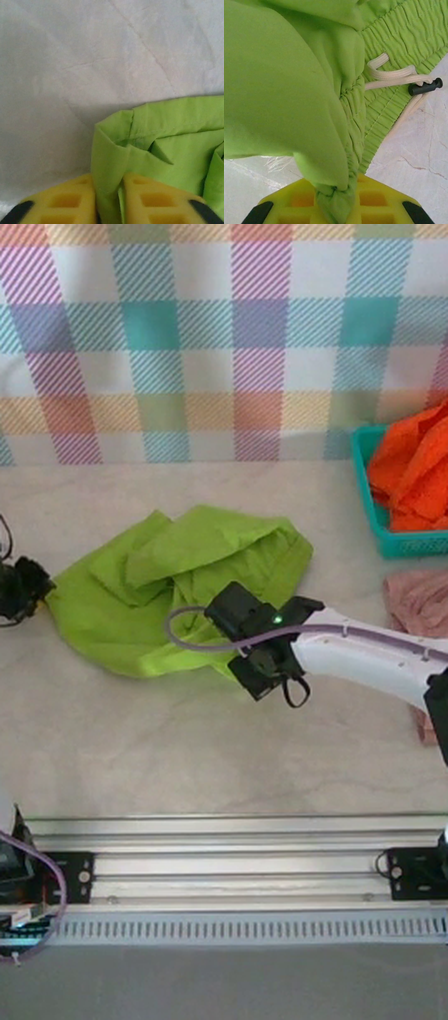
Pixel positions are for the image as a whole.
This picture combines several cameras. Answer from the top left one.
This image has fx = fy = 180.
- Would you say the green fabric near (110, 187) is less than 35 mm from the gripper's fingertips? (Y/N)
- Y.
